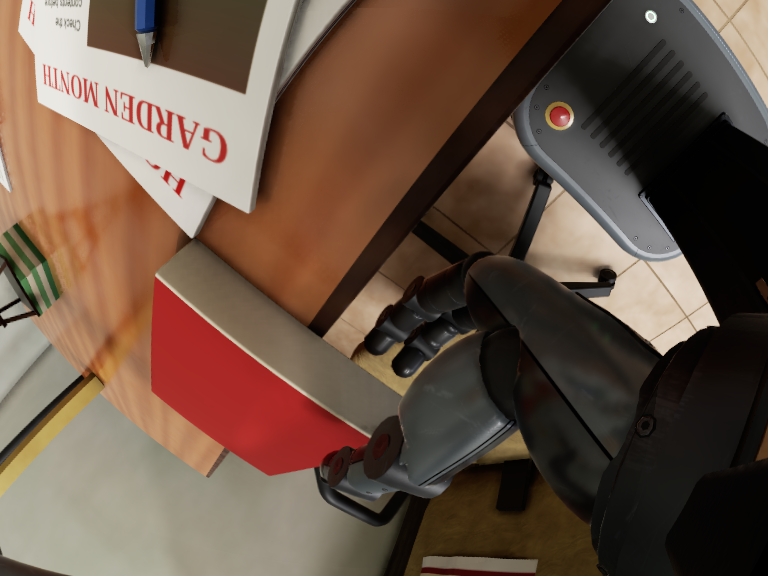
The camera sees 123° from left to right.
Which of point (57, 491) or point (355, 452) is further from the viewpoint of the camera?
point (57, 491)

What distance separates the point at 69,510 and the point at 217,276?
3.951ft

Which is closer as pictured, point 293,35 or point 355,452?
point 293,35

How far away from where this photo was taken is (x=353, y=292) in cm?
15.2

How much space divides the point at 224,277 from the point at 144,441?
3.726ft

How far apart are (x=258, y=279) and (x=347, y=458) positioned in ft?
0.308

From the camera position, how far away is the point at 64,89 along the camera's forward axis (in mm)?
114

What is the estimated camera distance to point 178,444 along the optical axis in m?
0.600

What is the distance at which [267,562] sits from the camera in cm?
87.5

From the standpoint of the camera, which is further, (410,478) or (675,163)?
(675,163)

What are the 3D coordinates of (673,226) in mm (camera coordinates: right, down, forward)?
(413, -88, 387)

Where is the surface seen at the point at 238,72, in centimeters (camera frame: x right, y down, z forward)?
(-4.6, -6.8, 9.1)

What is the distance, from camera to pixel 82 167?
164 millimetres

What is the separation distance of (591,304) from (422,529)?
32.64 inches

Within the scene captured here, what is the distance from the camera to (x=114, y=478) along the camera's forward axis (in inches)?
30.57

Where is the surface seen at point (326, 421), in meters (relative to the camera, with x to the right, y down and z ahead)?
(-0.029, 0.066, 0.168)

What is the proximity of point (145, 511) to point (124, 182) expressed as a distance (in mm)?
1137

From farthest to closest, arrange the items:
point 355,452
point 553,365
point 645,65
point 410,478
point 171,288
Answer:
point 645,65 → point 171,288 → point 355,452 → point 410,478 → point 553,365

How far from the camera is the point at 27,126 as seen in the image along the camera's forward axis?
0.161m

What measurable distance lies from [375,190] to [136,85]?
0.360ft

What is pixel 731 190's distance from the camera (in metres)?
0.296

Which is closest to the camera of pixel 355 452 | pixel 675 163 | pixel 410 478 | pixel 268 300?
pixel 410 478

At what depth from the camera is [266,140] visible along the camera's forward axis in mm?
109
